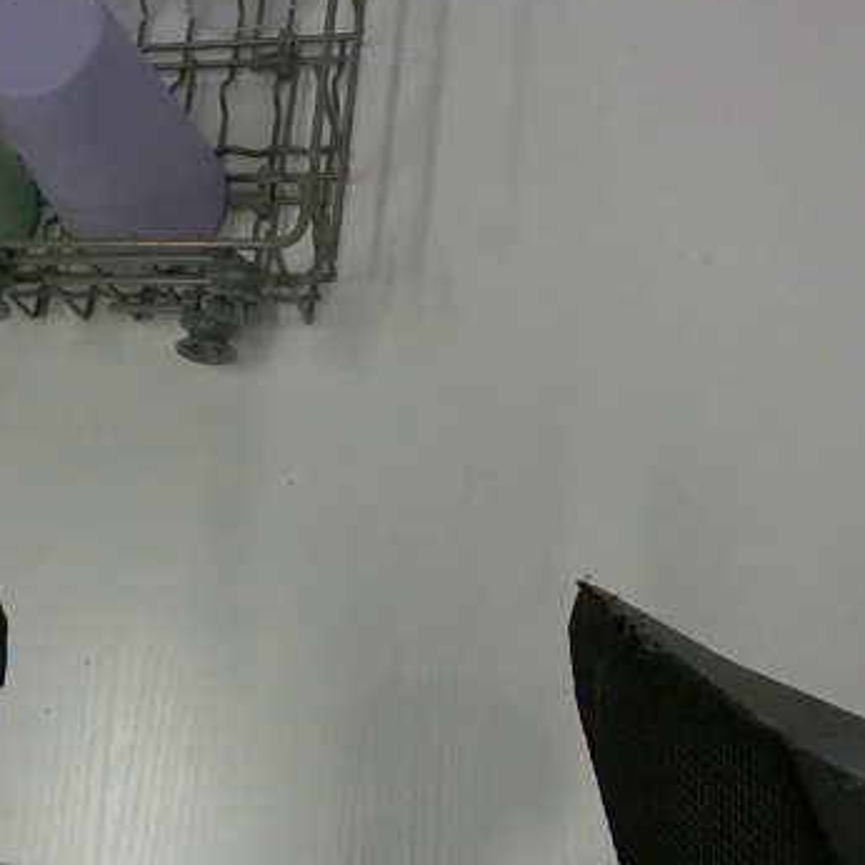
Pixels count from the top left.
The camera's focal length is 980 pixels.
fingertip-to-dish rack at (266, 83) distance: 44.3 cm
